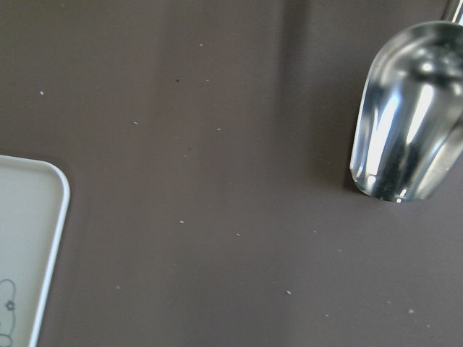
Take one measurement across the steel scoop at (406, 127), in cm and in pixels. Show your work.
Real span ≈ 14.0 cm
Opposite edges: (406, 29), (406, 200)
Span in pixels = 200 - 29 = 171 px
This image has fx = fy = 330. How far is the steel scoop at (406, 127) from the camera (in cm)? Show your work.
Depth = focal length * real span / span in pixels = 330 * 14.0 / 171 = 27.0 cm
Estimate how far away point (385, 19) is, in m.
0.320
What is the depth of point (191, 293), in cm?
30.8
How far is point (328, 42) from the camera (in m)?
0.324
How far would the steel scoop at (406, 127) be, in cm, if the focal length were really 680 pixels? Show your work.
Depth = focal length * real span / span in pixels = 680 * 14.0 / 171 = 55.7 cm
